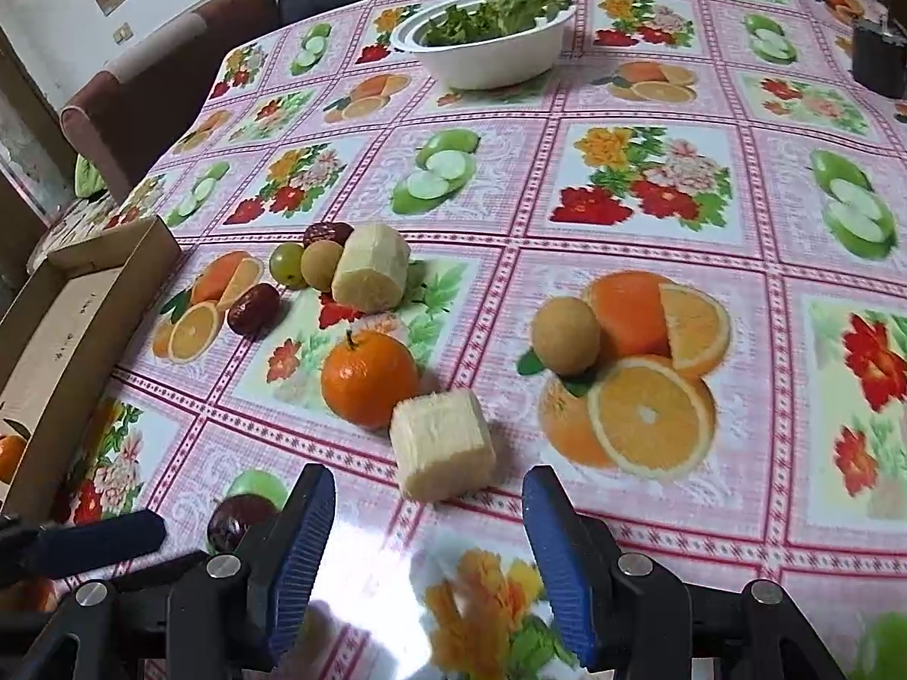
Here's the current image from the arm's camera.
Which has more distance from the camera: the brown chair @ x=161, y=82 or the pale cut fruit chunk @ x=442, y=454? brown chair
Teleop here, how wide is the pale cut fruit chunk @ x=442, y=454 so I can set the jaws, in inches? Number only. 1.2
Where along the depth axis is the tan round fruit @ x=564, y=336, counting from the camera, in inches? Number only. 6.2
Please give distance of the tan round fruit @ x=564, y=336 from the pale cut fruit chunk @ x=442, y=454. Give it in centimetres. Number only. 6.0
